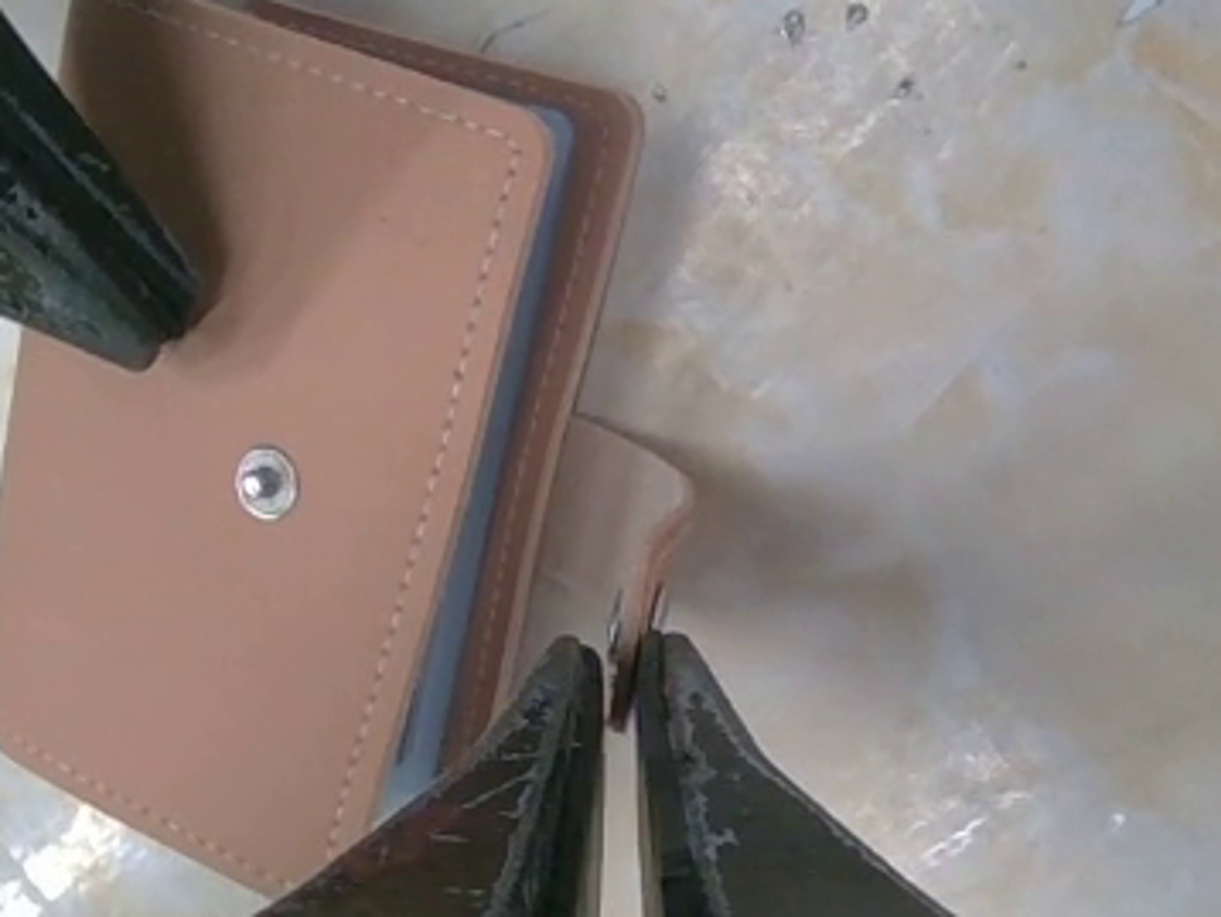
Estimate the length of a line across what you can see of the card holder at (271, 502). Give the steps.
Actual size ≈ 7.0 cm
Opposite edges: (20, 388), (548, 511)
Size in pixels = √((548 − 20)² + (511 − 388)²) = 542 px
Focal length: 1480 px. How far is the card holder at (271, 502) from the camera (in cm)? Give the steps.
Distance from the camera = focal length × actual size ÷ size in pixels = 1480 × 7.0 ÷ 542 = 19.1 cm
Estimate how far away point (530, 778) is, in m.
0.102
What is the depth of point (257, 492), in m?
0.178
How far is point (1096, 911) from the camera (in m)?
0.181
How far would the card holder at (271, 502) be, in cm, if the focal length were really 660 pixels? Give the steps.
Distance from the camera = focal length × actual size ÷ size in pixels = 660 × 7.0 ÷ 542 = 8.5 cm
